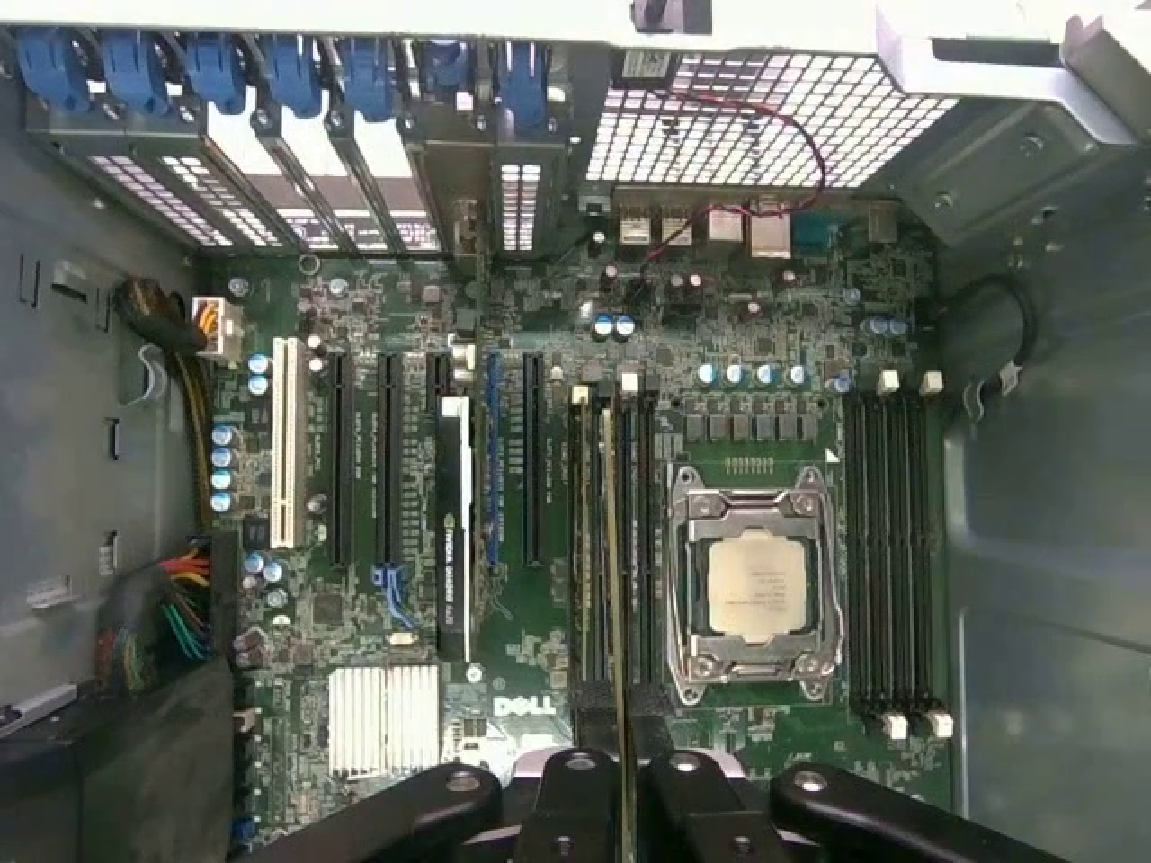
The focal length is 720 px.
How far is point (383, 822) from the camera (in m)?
0.096
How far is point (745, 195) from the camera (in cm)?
29.0
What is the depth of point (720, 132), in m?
0.239
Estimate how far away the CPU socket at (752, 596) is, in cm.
30.9
